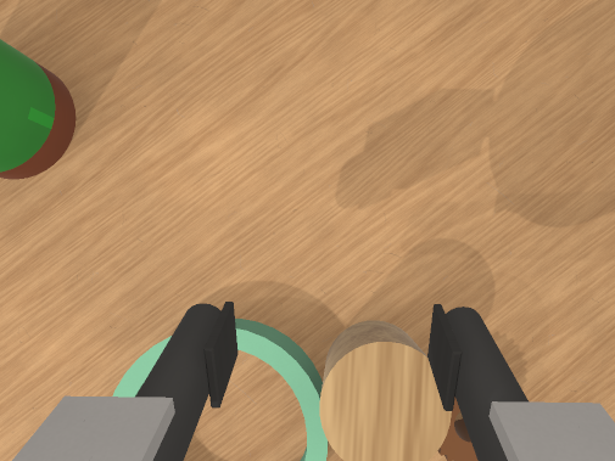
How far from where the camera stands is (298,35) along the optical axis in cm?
20.8

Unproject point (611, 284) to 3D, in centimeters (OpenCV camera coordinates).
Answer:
(14.3, 2.5, 18.8)

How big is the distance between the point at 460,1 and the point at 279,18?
0.294 ft

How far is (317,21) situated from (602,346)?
206 mm

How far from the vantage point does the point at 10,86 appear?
0.569ft

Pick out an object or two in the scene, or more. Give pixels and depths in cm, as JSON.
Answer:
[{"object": "cylinder", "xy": [381, 400], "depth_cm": 14.4}]

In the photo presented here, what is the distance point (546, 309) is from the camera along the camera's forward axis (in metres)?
0.190

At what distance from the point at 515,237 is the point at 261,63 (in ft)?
0.489

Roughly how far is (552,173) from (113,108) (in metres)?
0.215

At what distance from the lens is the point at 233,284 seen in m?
0.202

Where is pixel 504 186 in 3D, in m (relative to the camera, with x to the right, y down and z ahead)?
(0.094, -0.021, 0.195)

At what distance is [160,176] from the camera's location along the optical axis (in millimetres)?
209

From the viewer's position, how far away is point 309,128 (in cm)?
20.5

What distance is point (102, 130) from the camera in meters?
0.213

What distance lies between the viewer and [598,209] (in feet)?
0.625
